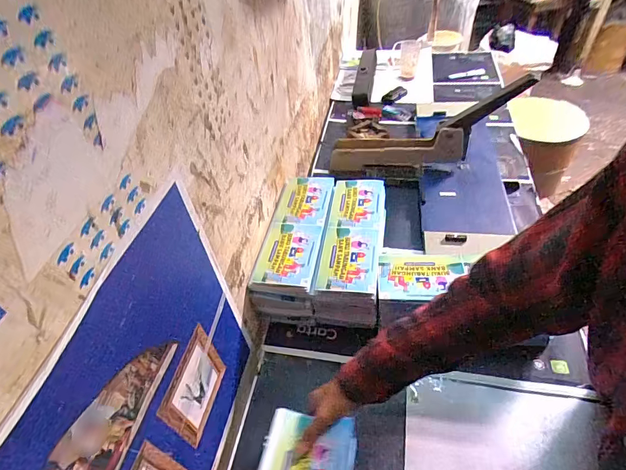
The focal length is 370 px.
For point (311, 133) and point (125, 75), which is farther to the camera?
point (311, 133)

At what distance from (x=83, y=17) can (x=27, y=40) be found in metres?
0.060

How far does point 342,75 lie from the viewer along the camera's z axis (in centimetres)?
160.2

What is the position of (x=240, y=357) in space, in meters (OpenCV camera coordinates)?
(-0.134, 0.225, 0.681)

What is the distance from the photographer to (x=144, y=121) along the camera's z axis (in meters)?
0.373

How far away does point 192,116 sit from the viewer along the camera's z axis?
460 millimetres

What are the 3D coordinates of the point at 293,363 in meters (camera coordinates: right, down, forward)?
(-0.038, 0.248, 0.719)

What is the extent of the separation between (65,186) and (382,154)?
2.820ft

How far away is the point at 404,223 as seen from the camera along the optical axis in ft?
3.512

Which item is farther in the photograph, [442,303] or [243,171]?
[243,171]

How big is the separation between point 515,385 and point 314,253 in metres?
0.423

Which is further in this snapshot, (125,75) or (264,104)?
(264,104)

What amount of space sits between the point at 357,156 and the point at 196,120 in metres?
0.660

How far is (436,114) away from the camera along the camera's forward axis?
4.214 feet

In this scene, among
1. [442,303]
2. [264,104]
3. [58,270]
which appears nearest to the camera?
[58,270]

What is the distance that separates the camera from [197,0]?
1.458 ft

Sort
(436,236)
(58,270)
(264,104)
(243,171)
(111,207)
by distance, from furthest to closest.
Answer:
1. (436,236)
2. (264,104)
3. (243,171)
4. (111,207)
5. (58,270)

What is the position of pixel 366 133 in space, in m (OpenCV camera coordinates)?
(0.166, -0.316, 1.154)

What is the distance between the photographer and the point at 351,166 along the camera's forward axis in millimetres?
1098

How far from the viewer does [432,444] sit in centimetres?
59.7

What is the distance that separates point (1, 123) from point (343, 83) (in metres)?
1.449

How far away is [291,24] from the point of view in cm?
82.3

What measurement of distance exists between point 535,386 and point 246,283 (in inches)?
21.22
